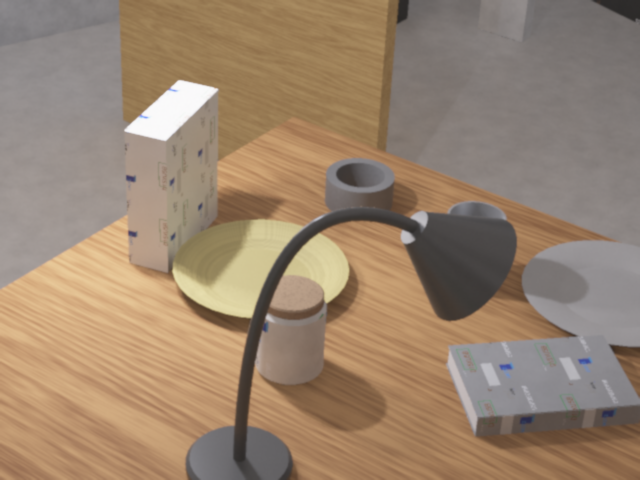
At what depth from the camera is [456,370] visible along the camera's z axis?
5.815 ft

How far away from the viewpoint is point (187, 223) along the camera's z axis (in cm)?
198.7

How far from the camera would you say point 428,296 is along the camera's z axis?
1.502 m

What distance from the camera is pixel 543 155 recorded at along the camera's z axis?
12.965 feet

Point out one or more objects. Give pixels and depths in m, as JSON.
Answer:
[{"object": "jar", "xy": [293, 332], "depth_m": 1.710}]

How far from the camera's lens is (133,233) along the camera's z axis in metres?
1.948

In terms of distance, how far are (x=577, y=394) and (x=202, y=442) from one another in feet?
1.547

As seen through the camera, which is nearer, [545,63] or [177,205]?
[177,205]

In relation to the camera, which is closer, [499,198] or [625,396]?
[625,396]

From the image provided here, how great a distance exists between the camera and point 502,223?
1.494 m

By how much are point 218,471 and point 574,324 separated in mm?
567

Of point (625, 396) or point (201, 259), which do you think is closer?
point (625, 396)

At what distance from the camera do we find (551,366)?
69.75 inches

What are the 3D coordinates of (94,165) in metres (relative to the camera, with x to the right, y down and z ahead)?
(-0.617, -0.204, 3.785)

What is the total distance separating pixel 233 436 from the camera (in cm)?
164.8

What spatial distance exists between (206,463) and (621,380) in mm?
541

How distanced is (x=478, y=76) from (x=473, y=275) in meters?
2.984

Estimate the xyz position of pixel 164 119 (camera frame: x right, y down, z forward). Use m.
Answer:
(-0.213, -0.165, 1.893)
